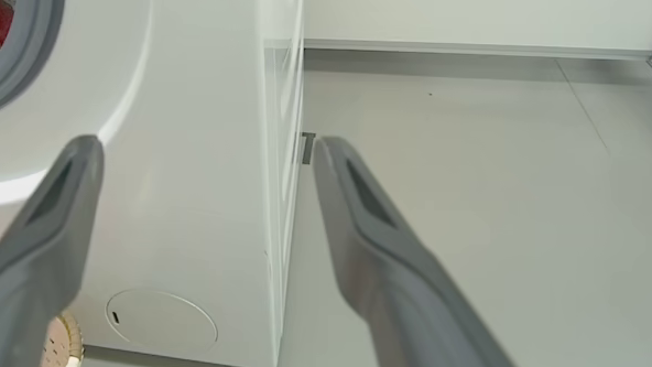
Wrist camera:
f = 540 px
As seen in the photo, which lies farther from the camera: the surface at (551, 35) or the surface at (491, 236)? the surface at (551, 35)
what is distance of the surface at (169, 100) to the camera 35.3 cm
Quick one: depth of the surface at (610, 257)? 76.3 cm
Depth estimate for the surface at (412, 136), please. 94.5 cm
Distance of the surface at (524, 280) from camera < 120 cm? Answer yes or no. yes
